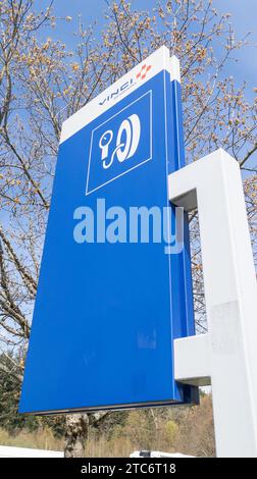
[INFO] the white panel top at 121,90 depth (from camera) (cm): 315.9
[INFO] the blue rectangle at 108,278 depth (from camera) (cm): 273.3
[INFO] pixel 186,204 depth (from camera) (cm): 265.3
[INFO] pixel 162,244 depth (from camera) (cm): 257.5
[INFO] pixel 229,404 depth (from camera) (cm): 218.3
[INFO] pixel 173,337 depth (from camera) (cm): 238.2
